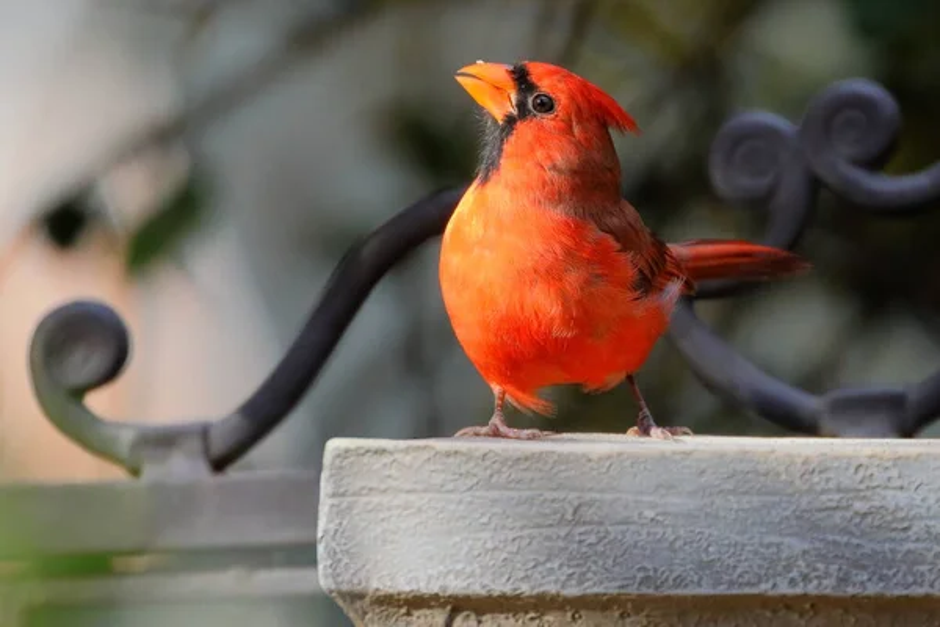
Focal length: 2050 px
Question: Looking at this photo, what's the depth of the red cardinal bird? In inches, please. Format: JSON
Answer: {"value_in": 29.7}

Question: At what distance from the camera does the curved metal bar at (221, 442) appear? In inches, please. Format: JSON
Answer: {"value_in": 42.7}

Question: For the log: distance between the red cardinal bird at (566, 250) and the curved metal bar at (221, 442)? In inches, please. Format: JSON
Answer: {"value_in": 15.0}

